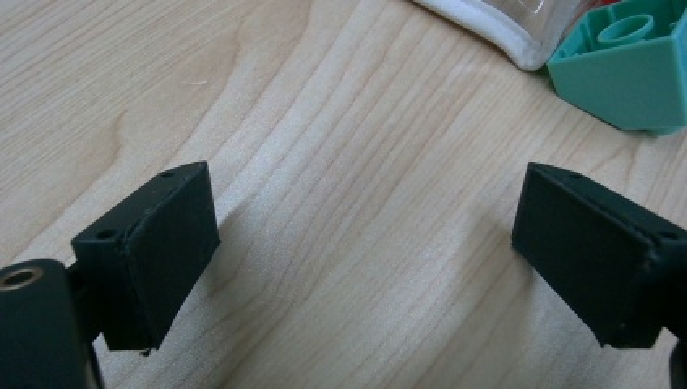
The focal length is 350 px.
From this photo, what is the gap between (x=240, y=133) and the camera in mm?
114

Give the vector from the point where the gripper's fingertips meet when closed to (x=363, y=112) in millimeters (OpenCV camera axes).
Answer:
(2, -23, 10)

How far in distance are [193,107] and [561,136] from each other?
0.401 feet

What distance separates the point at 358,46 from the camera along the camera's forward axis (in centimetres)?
12.8

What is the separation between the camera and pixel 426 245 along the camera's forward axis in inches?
3.98

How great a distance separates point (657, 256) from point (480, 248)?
0.05 m

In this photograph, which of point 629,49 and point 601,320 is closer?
point 601,320

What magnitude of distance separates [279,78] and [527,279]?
100 millimetres

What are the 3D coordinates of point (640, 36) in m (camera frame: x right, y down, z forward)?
(0.087, -0.046, 0.102)

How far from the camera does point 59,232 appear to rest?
0.10 meters

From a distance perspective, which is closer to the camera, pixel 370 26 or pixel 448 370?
pixel 448 370

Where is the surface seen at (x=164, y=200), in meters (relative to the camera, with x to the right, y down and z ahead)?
(-0.034, 0.001, 0.067)

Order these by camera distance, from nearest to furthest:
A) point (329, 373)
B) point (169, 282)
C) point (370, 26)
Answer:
point (169, 282)
point (329, 373)
point (370, 26)

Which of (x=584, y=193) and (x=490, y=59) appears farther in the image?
(x=490, y=59)

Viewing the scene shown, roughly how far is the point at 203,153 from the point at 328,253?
51 mm

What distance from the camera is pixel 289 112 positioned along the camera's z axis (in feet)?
0.38

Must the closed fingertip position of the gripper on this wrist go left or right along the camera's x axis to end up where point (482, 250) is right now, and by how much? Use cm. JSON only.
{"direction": "right", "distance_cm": 3.5}

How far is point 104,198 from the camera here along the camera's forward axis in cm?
10.5

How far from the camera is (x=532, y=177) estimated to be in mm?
82

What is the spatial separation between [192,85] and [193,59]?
0.44 inches

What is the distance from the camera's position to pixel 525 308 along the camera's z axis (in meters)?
0.10

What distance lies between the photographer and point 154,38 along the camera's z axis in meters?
0.13

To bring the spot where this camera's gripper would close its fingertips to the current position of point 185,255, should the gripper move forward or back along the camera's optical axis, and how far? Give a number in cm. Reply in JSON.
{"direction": "back", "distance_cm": 3.4}

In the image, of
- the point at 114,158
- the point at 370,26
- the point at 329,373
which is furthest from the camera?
the point at 370,26

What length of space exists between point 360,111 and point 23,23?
0.420ft

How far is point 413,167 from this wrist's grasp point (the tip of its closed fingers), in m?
0.02

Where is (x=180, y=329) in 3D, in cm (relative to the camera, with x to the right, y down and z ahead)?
(-4.3, 3.5, 9.1)
